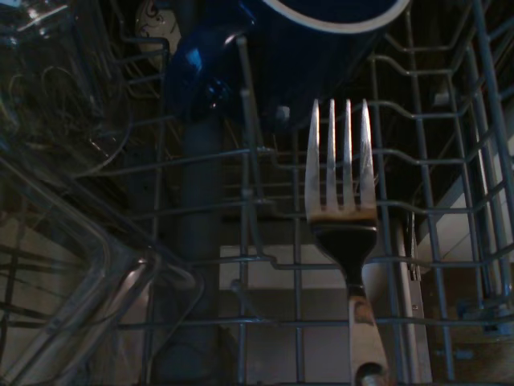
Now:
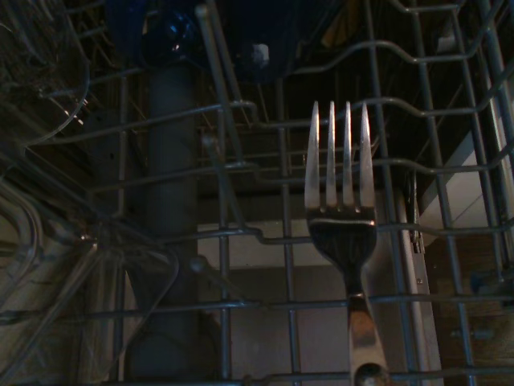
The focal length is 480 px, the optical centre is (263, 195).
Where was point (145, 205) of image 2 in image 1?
[176, 232]
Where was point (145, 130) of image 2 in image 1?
[178, 167]
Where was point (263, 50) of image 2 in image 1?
[285, 110]
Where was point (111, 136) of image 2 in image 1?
[147, 170]
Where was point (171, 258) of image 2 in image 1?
[197, 279]
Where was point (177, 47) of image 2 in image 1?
[214, 105]
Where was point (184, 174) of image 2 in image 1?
[211, 207]
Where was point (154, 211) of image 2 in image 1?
[184, 237]
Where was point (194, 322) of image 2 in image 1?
[215, 335]
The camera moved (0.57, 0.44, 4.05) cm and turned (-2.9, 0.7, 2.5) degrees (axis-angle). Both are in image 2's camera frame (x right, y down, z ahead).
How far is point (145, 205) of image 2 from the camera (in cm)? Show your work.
Same point in image 1: (176, 232)
Lens distortion: small
Corrected for the turn = (176, 232) rotated by (2.9, -0.7, -2.5) degrees = (171, 212)
Shift in x = 171 - 145 = 26 px
Pixels from centre = 171 - 263 = -92 px
Depth = (focal length * move right - pixels from centre * move ahead) / shift = (480 * 0.57 - (-92) * 4.05) / 26 = (273.6 - (-372.6)) / 26 = 646.2 / 26 = 24.9 cm
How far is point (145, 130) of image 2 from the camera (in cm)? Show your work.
Same point in image 1: (178, 167)
Lens distortion: small
Corrected for the turn = (178, 167) rotated by (2.9, -0.7, -2.5) degrees = (170, 146)
Shift in x = 170 - 145 = 25 px
Pixels from centre = 170 - 263 = -93 px
Depth = (focal length * move right - pixels from centre * move ahead) / shift = (480 * 0.57 - (-93) * 4.05) / 25 = (273.6 - (-376.65)) / 25 = 650.25 / 25 = 26.0 cm
